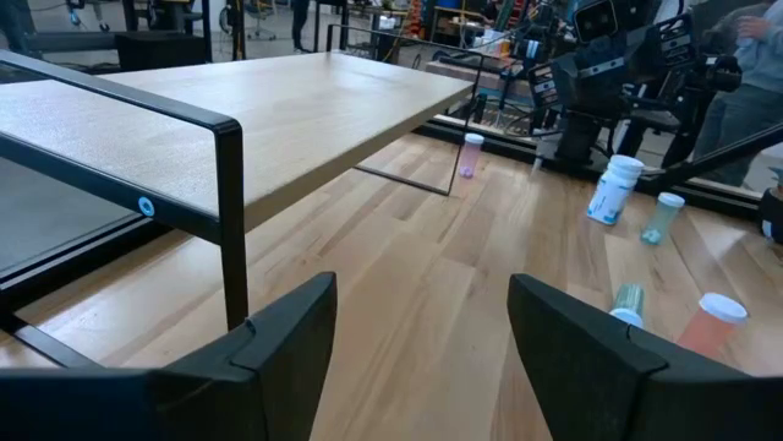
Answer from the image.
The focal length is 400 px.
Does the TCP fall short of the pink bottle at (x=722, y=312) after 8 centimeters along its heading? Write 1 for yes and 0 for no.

1

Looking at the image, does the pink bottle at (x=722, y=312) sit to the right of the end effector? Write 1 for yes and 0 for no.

1

